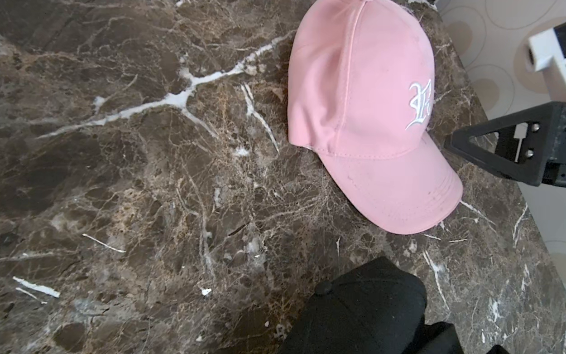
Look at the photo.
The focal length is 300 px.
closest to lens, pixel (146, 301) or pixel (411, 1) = pixel (146, 301)
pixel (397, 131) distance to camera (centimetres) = 29.1
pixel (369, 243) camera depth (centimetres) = 32.0
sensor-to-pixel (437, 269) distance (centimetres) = 36.0
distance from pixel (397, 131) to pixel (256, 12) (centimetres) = 19.1
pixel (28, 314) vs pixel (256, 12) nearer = pixel (28, 314)
